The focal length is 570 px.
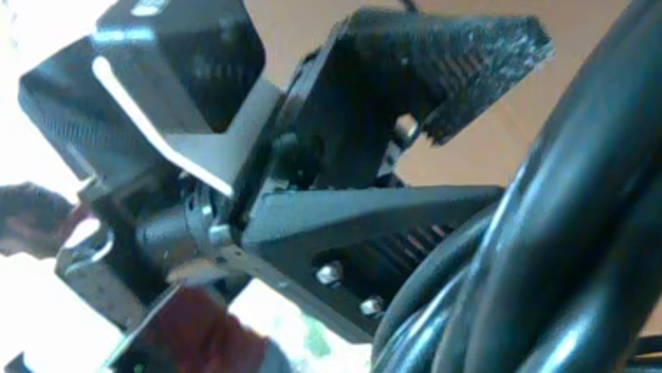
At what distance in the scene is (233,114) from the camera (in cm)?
20.2

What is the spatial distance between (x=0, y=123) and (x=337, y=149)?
107.50 inches

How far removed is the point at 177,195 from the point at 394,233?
5.77 inches

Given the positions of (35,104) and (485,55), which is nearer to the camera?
(485,55)

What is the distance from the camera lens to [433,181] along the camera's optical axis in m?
0.92

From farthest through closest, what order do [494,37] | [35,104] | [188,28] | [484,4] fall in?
[484,4] → [35,104] → [494,37] → [188,28]

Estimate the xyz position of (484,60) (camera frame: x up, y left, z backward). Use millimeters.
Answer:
(47, -58, -212)

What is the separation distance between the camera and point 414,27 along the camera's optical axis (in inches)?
8.61

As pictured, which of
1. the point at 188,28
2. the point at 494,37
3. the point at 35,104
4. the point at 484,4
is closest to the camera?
the point at 188,28

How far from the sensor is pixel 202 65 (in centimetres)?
18.7

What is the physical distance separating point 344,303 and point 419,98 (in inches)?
3.90

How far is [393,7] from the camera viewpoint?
2.930ft

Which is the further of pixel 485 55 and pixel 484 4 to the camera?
pixel 484 4

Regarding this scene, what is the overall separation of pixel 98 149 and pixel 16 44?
2.58 metres

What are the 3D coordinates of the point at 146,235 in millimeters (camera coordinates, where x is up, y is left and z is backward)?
(-25, 89, -293)

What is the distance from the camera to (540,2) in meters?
0.84

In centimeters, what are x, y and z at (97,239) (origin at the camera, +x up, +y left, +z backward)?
(-2.7, 11.7, -30.5)

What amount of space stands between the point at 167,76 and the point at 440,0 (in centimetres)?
75.4

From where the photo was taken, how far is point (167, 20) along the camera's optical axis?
17.4cm

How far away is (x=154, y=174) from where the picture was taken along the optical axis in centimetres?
27.0

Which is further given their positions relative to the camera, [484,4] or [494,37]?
[484,4]

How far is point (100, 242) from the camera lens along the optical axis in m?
0.30

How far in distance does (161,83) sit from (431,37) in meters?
0.10
